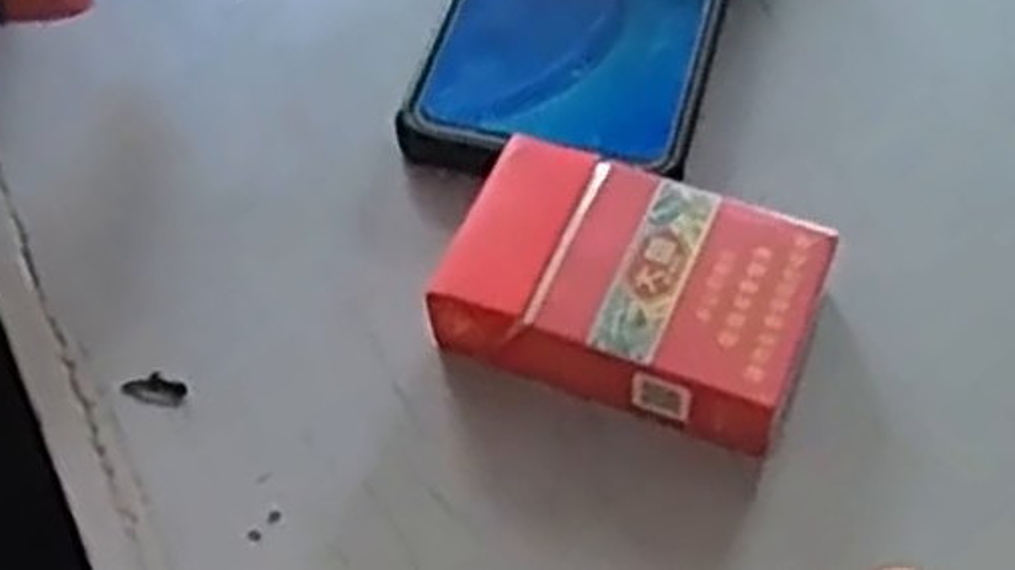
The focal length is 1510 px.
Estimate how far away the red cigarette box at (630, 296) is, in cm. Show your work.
Opposite edges: (457, 228), (807, 348)
Real span: about 9.2 cm
Span in the image = sqrt((807 - 457)^2 + (348 - 228)^2) = 370 px
Depth = focal length * real span / span in the image = 1510 * 9.2 / 370 = 37.5 cm
